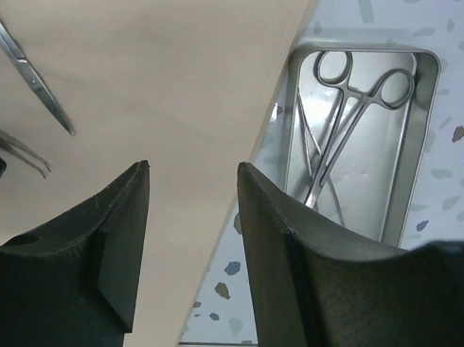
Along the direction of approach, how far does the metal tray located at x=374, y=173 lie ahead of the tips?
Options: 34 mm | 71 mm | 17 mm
71 mm
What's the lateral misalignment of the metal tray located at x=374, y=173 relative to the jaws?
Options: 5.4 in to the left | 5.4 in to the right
5.4 in to the right
